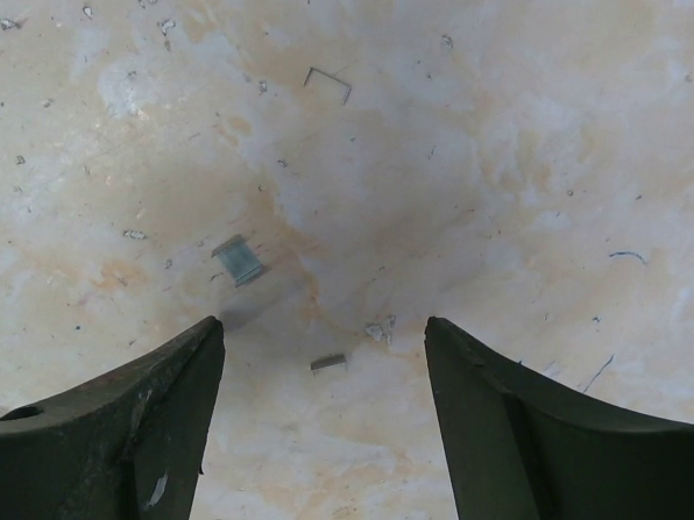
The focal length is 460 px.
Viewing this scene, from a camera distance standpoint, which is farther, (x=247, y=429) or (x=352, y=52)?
(x=247, y=429)

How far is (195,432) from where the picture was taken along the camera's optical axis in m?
0.114

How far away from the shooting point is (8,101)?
0.117 m

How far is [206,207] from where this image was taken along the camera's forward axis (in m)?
0.137

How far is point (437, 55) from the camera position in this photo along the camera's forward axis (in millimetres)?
135

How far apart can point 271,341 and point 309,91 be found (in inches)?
3.24

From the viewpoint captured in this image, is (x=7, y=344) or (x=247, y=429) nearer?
(x=7, y=344)

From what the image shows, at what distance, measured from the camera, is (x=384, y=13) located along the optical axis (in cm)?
12.8

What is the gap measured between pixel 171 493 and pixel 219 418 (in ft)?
0.221

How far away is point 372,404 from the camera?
17.5 cm

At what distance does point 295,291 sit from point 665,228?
0.141m

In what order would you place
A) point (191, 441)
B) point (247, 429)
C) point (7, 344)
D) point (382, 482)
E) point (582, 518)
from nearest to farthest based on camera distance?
point (582, 518) < point (191, 441) < point (7, 344) < point (247, 429) < point (382, 482)

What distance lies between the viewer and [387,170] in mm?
144

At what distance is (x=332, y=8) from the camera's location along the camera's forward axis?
0.409 ft

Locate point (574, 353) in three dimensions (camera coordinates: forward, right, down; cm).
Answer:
(18.7, 9.3, 3.8)

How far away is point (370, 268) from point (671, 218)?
117 mm

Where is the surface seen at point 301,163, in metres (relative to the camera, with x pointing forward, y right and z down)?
(0.138, -0.014, -0.029)

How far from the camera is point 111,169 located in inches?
5.02

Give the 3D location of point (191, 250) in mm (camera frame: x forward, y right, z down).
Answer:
(140, -48, -3)

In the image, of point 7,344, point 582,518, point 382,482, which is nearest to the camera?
point 582,518

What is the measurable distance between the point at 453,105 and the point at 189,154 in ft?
0.265
